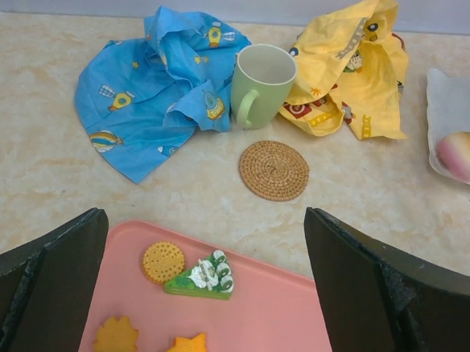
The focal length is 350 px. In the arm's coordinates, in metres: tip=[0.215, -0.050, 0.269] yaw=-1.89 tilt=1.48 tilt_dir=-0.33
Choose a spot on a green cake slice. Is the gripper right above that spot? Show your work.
Green cake slice: at (207, 282)
Where the gripper would land: (178, 331)
Gap right in the image ≈ 0.025 m
Gap up in the image ≈ 0.039 m
Image right, in the arm's axes = (cos(yaw), sin(yaw)) = (cos(-1.89), sin(-1.89)) = (-0.314, -0.949)
Image up, in the arm's axes = (-sin(yaw), cos(yaw)) = (0.949, -0.314)
Move = gap right · image right + gap up · image up = 0.025 · (-0.314, -0.949) + 0.039 · (0.949, -0.314) = (0.029, -0.036) m
Target = tip + move = (0.215, -0.050) + (0.029, -0.036) = (0.244, -0.086) m
Length of the move = √(0.029² + (-0.036)²) = 0.046 m
Lined up (within 0.02 m)? 0.046 ≥ 0.02, so no
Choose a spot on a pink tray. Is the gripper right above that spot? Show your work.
Pink tray: at (263, 329)
Where the gripper would land: (178, 331)
Gap right in the image ≈ 0.090 m
Gap up in the image ≈ 0.003 m
Image right, in the arm's axes = (cos(yaw), sin(yaw)) = (cos(-1.89), sin(-1.89)) = (-0.314, -0.949)
Image up, in the arm's axes = (-sin(yaw), cos(yaw)) = (0.949, -0.314)
Move = gap right · image right + gap up · image up = 0.090 · (-0.314, -0.949) + 0.003 · (0.949, -0.314) = (-0.025, -0.086) m
Target = tip + move = (0.215, -0.050) + (-0.025, -0.086) = (0.190, -0.136) m
Length of the move = √((-0.025)² + (-0.086)²) = 0.090 m
Lined up (within 0.02 m)? 0.090 ≥ 0.02, so no
